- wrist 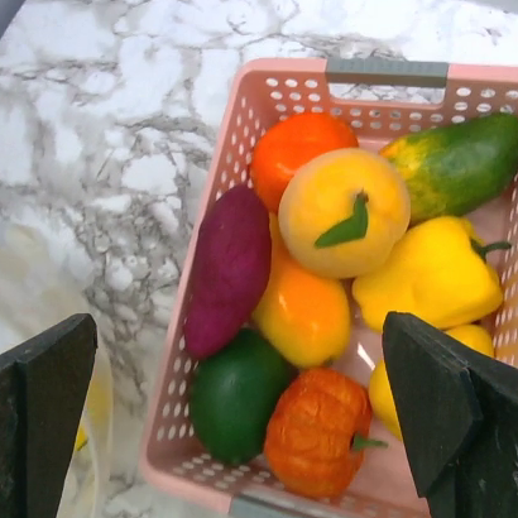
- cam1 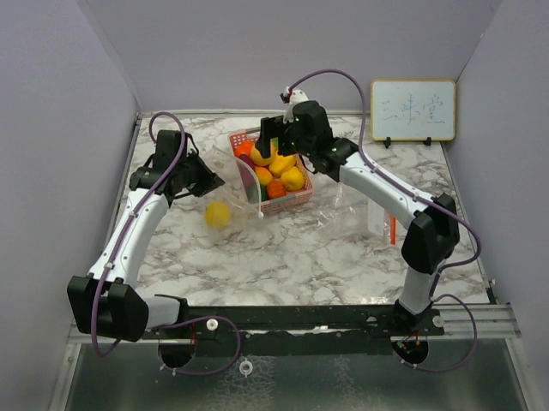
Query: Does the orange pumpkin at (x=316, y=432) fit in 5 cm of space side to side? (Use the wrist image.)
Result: No
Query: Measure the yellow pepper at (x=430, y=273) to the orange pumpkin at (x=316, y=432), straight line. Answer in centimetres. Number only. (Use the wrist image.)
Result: 11.6
